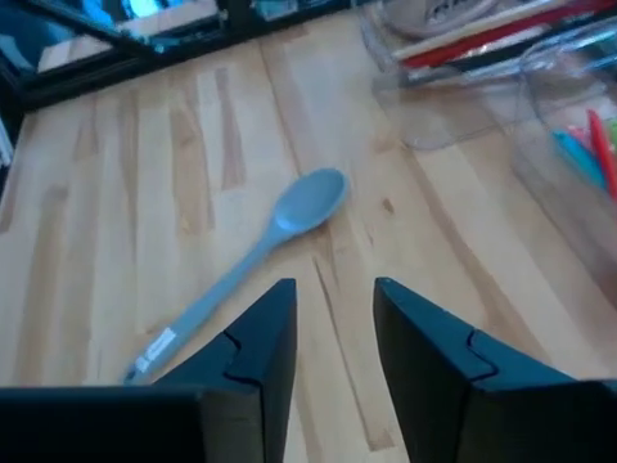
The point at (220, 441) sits 1.5 inches from the camera.
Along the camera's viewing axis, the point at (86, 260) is 17.3 inches out.
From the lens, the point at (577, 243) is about 13.7 inches away.
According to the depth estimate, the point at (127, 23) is 28.5 inches from the camera.
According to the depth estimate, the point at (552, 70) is 18.1 inches from the camera.
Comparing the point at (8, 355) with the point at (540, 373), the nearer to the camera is the point at (540, 373).
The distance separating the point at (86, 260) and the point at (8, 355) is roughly 4.4 inches.
